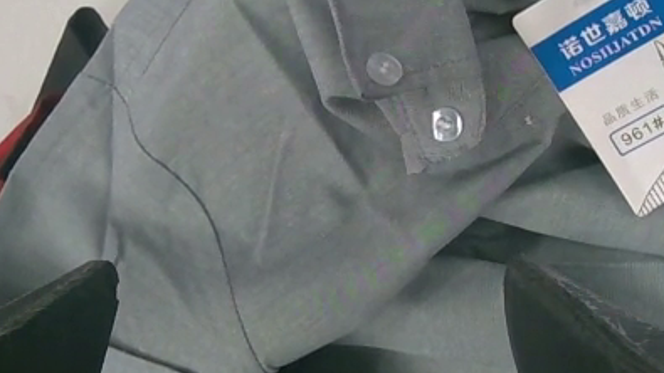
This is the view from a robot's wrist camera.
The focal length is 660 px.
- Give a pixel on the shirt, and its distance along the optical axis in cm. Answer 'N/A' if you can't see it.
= (301,138), 25.9 cm
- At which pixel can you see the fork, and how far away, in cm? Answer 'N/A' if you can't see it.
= N/A
